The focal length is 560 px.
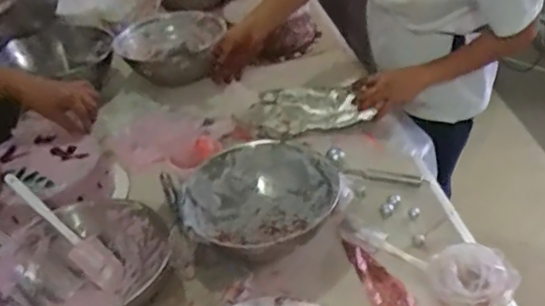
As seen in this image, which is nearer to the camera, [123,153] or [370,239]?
[370,239]

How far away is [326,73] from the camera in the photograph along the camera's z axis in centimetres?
133.3

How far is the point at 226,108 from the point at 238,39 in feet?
0.639

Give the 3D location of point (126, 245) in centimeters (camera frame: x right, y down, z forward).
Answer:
(-22.2, 14.8, 90.0)

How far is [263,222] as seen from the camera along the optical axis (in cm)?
91.8

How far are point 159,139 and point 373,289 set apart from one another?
1.618ft

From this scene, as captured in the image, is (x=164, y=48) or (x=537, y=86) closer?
(x=164, y=48)

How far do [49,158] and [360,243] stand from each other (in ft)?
1.856

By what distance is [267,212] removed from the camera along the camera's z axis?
93.1cm

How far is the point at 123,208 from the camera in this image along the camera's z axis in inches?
35.79

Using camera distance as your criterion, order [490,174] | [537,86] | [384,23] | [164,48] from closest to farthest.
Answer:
[384,23] < [164,48] < [490,174] < [537,86]

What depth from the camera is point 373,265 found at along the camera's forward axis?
0.823 m

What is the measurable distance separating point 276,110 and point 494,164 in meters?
1.049

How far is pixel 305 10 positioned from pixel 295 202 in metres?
0.643

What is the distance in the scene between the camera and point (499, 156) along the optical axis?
1.919 metres

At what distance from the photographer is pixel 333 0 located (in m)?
1.686

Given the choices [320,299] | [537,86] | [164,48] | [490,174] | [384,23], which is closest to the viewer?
[320,299]

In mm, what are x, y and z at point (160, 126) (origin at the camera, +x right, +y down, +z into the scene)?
(-195, -41, 1063)

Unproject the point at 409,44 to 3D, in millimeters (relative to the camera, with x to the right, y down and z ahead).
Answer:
(280, -215, 1142)

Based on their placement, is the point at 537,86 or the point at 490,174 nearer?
the point at 490,174

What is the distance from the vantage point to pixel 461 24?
1.061 metres

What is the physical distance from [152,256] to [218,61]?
1.364ft

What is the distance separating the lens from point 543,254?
1.573 m
